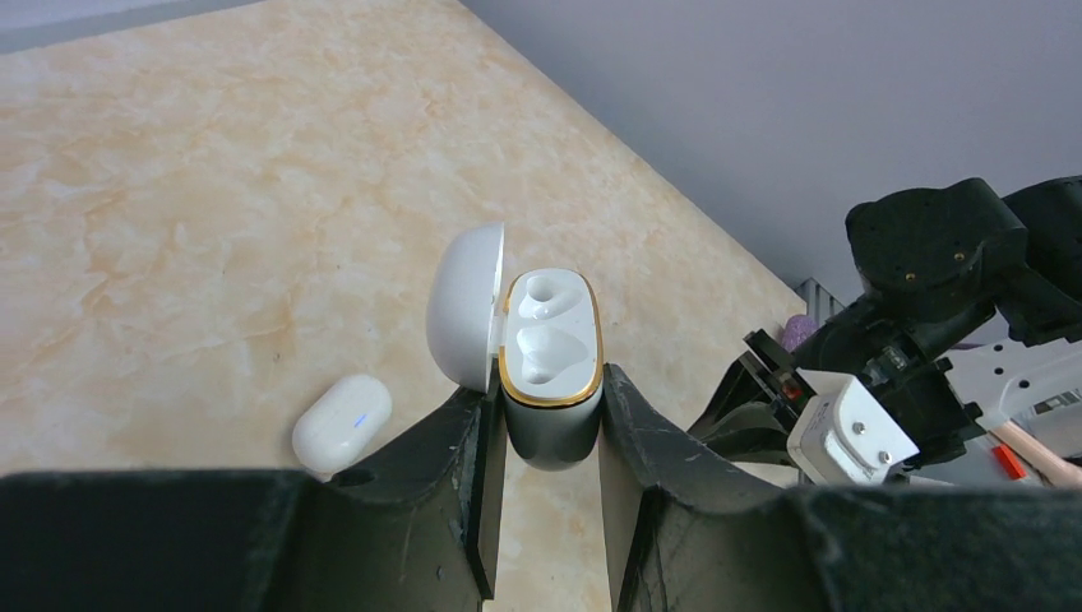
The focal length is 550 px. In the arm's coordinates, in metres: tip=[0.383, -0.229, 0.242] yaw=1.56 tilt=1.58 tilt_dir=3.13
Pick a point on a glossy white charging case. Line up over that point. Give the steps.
Glossy white charging case: pixel (535, 328)
Going straight down, the gripper lands at: (550, 377)
Offset right in the picture ≈ -0.018 m
Offset up in the picture ≈ -0.008 m, ignoring height (the point only appears above the landing spot because of the viewpoint)
Picture right, in the arm's axes = (cos(yaw), sin(yaw)) = (cos(1.56), sin(1.56)) = (0.011, 1.000)
Picture up, in the arm's axes = (-sin(yaw), cos(yaw)) = (-1.000, 0.011)
Move = offset right × picture right + offset up × picture up = -0.018 × (0.011, 1.000) + (-0.008) × (-1.000, 0.011) = (0.008, -0.018) m
Target = tip + move = (0.383, -0.229) + (0.008, -0.018) = (0.391, -0.247) m
Length of the move = √(0.008² + (-0.018)²) = 0.01970 m
Lined up before the move (within 0.02 m)? 0.01970 < 0.02, so yes
